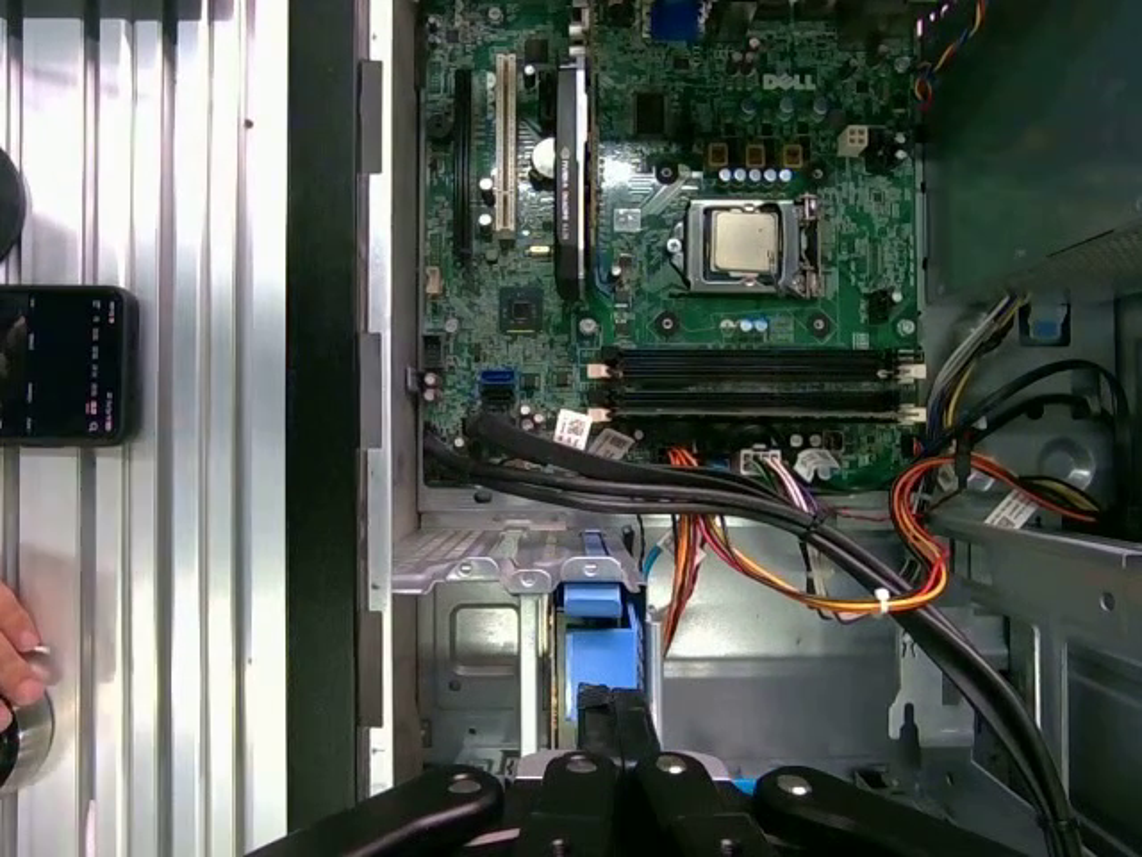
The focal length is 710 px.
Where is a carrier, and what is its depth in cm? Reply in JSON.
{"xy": [598, 599], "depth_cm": 19.7}
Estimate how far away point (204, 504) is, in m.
0.36
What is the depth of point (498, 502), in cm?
35.3
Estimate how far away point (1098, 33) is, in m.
0.24
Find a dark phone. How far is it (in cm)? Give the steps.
Position in the image: (70, 363)
Edge pixels: (71, 286), (71, 445)
Apparent span = 445 - 286 = 159 px
Physical span ≈ 7.9 cm
Depth = focal length · physical span / apparent span = 710 · 7.9 / 159 = 35.3 cm
